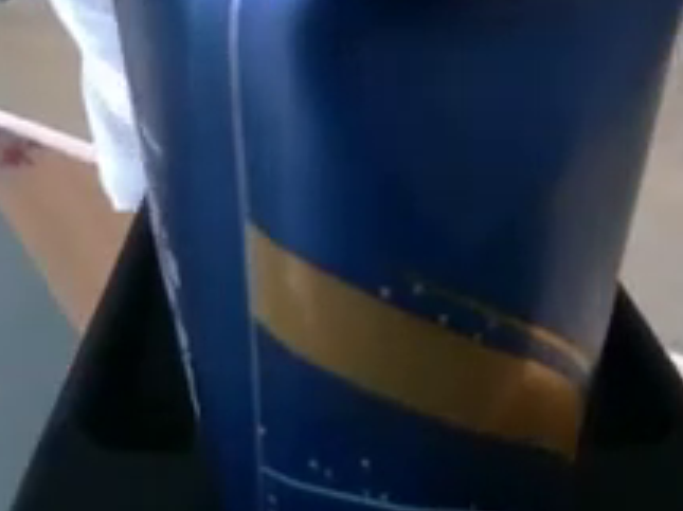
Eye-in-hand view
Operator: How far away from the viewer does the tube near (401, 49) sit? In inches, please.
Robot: 1.9 inches
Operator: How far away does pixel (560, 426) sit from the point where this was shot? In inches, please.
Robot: 2.7 inches
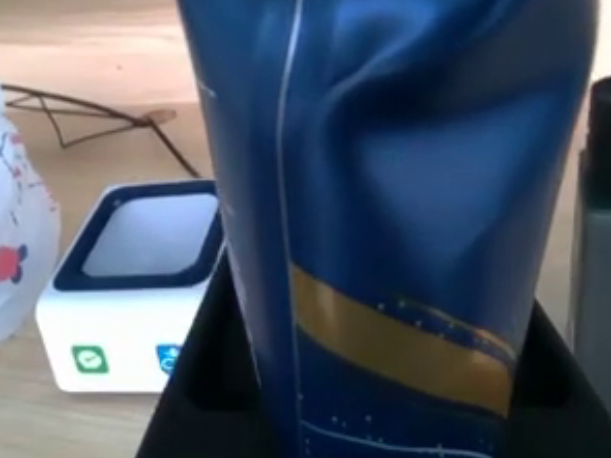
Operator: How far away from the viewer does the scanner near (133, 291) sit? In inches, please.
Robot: 12.4 inches
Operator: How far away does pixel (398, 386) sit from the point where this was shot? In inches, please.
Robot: 2.4 inches
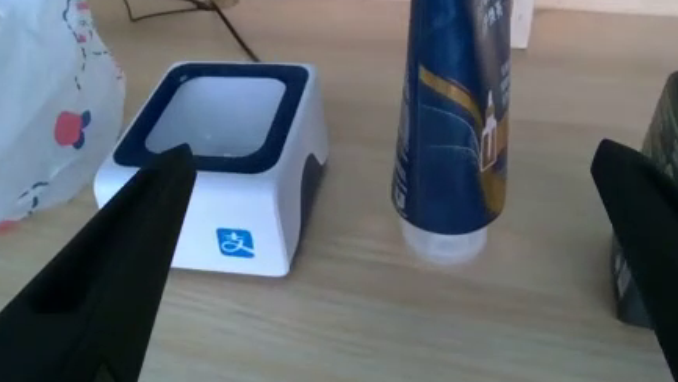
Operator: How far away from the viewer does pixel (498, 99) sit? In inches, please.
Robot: 8.2 inches
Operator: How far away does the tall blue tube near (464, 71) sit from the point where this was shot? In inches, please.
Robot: 7.3 inches
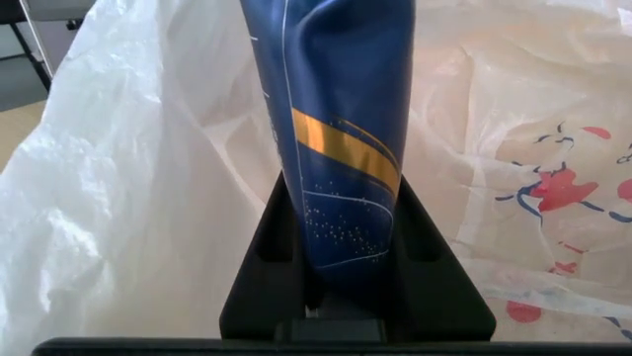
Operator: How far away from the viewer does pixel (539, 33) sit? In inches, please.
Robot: 6.8 inches
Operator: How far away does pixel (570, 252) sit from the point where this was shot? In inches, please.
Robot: 6.0 inches
